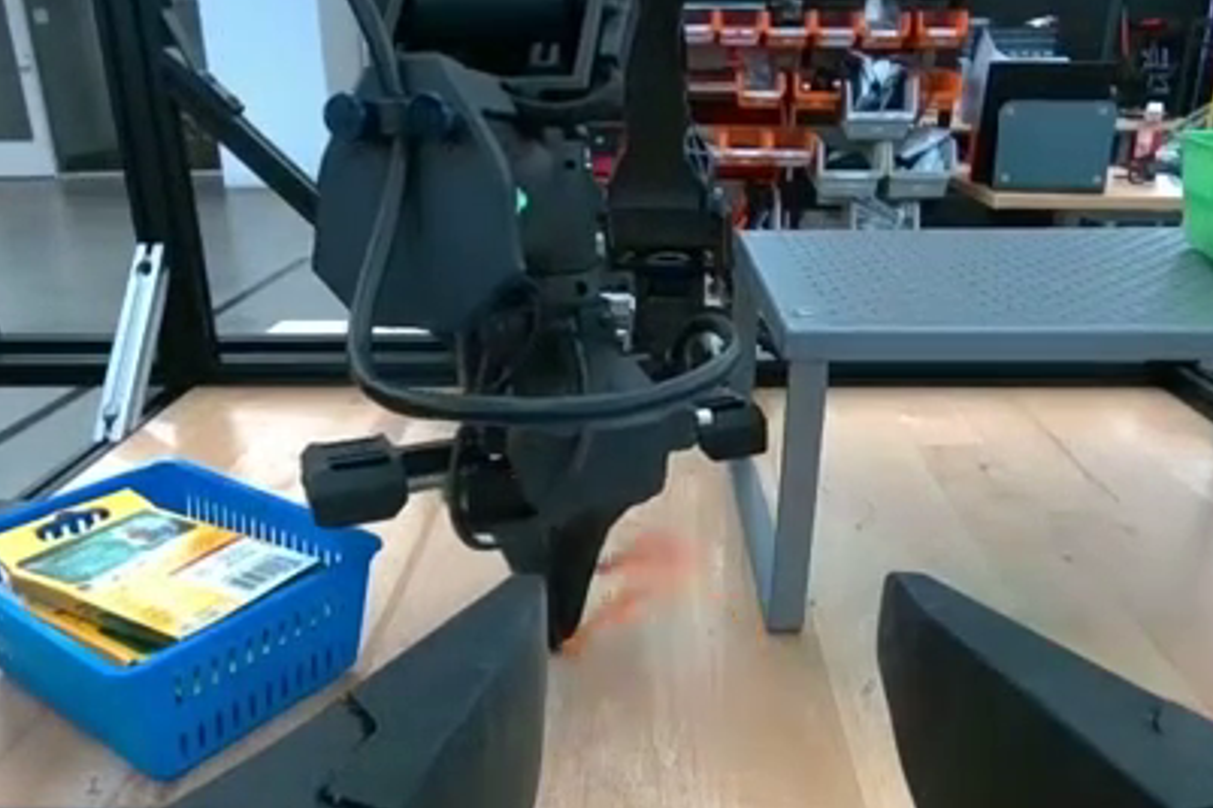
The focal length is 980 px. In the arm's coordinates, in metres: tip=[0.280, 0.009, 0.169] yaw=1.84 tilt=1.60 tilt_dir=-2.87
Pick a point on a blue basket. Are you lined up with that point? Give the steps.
Blue basket: at (231, 682)
Spot straight below the gripper: below the image
Offset right in the image: about -0.148 m
Offset up in the image: about 0.202 m
Image right, in the arm's axes = (cos(yaw), sin(yaw)) = (cos(1.84), sin(1.84)) = (-0.266, 0.964)
Image up, in the arm's axes = (-sin(yaw), cos(yaw)) = (-0.964, -0.266)
Move = offset right * image right + offset up * image up = -0.148 * (-0.266, 0.964) + 0.202 * (-0.964, -0.266) = (-0.155, -0.196) m
Goal = tip + move = (0.280, 0.009) + (-0.155, -0.196) = (0.125, -0.187) m
Length of the move = sqrt((-0.155)^2 + (-0.196)^2) = 0.250 m
Lined up (within 0.02 m)? 0.250 >= 0.02, so no
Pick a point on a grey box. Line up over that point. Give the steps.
Grey box: at (1005, 304)
Spot straight below the gripper: below the image
Offset right in the image: about 0.146 m
Offset up in the image: about 0.293 m
Image right, in the arm's axes = (cos(yaw), sin(yaw)) = (cos(1.84), sin(1.84)) = (-0.266, 0.964)
Image up, in the arm's axes = (-sin(yaw), cos(yaw)) = (-0.964, -0.266)
Move = offset right * image right + offset up * image up = 0.146 * (-0.266, 0.964) + 0.293 * (-0.964, -0.266) = (-0.321, 0.063) m
Goal = tip + move = (0.280, 0.009) + (-0.321, 0.063) = (-0.041, 0.072) m
Length of the move = sqrt((-0.321)^2 + 0.063^2) = 0.327 m
Lined up to begin with (within 0.02 m)? 0.327 >= 0.02, so no
